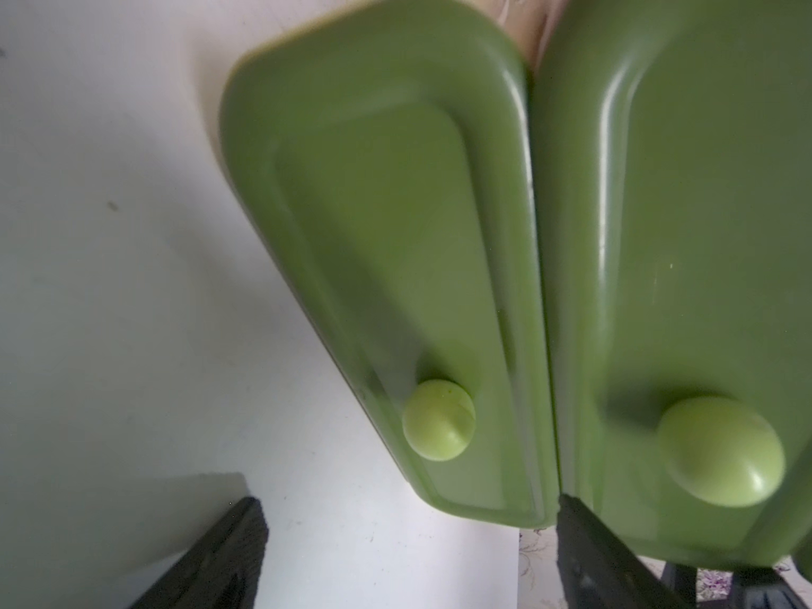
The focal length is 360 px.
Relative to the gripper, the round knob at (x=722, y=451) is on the right.
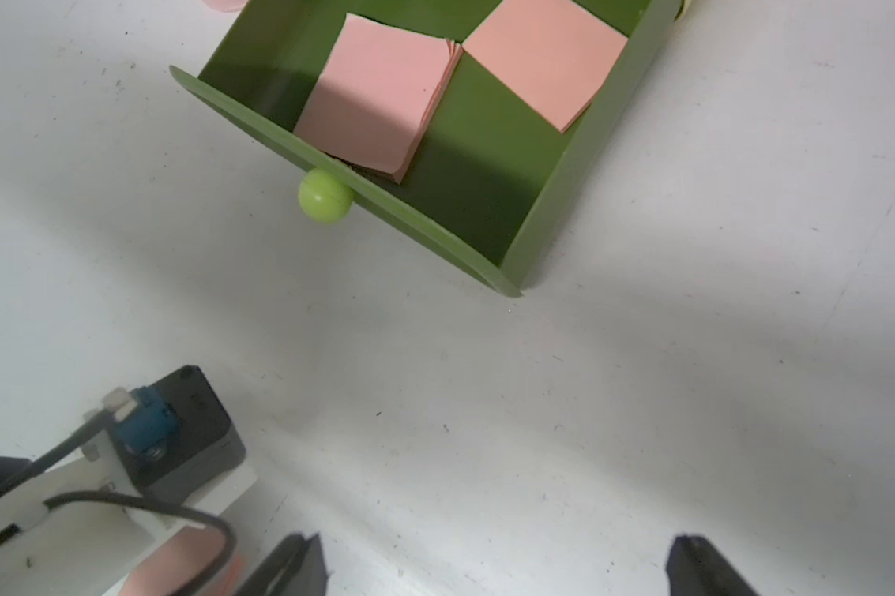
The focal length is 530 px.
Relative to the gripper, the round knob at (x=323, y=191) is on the left.
